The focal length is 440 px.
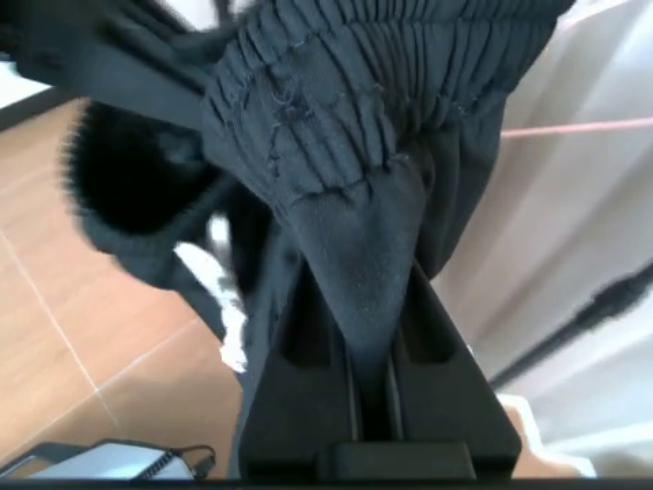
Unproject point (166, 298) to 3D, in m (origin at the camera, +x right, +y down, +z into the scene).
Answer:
(-0.488, 0.165, 1.309)

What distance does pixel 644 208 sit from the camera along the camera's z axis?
61.7cm

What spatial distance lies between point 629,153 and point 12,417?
1.442 m

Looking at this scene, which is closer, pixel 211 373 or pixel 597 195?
pixel 597 195

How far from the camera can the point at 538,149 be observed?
687mm

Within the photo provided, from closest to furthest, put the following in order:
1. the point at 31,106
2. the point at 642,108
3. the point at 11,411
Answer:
the point at 642,108, the point at 11,411, the point at 31,106

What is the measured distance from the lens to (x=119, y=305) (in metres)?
1.284

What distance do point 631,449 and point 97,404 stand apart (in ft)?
4.213

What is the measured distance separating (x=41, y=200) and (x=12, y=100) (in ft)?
1.274

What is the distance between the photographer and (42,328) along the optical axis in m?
1.219

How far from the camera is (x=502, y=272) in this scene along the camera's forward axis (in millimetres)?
920

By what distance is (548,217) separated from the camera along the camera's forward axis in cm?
75.7

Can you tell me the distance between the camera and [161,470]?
0.830 metres

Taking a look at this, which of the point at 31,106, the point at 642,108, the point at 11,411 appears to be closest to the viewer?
the point at 642,108

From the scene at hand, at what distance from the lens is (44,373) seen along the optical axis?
1.153 m

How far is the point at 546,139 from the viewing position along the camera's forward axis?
0.662 metres

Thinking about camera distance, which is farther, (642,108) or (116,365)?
(116,365)

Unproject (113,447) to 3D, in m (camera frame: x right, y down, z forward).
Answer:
(-0.431, 0.408, 0.857)

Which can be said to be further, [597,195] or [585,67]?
[597,195]

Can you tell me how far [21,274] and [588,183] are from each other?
1.496m

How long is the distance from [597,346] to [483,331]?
1.040 feet

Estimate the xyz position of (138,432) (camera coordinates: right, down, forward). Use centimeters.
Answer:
(-48.9, 48.5, 110.2)

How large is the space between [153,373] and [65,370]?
0.775 feet
